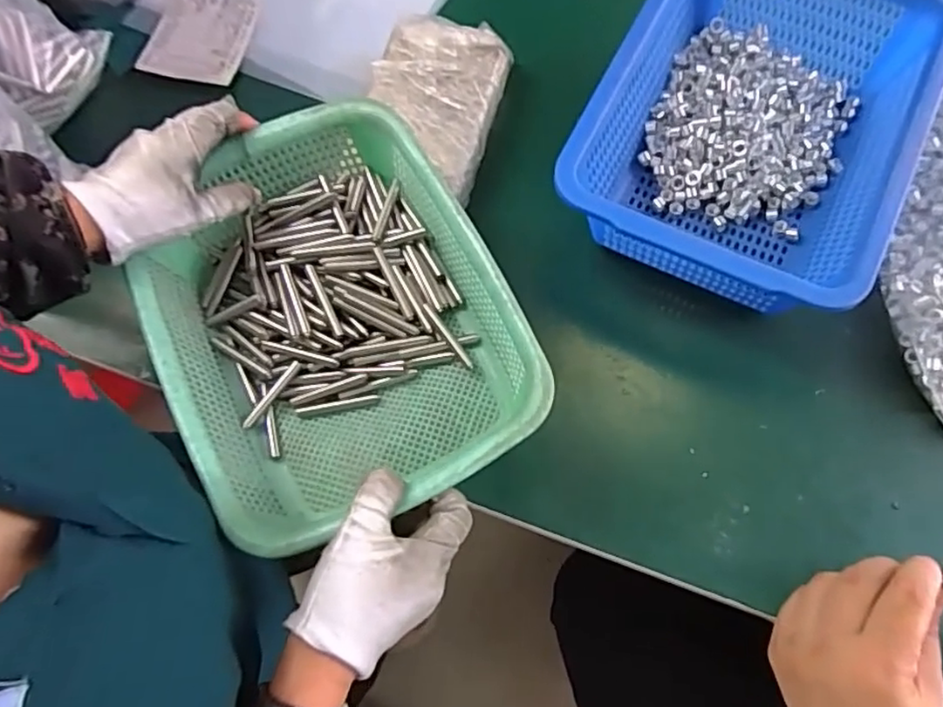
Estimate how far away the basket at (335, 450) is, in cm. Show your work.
Opposite edges: (232, 138), (416, 505)
Physical size ≈ 28.4 cm
Apparent size = sqrt((416 - 232)^2 + (505 - 138)^2) = 411 px
Focal length ≈ 650 px
Depth = focal length * physical size / apparent size = 650 * 28.4 / 411 = 44.9 cm
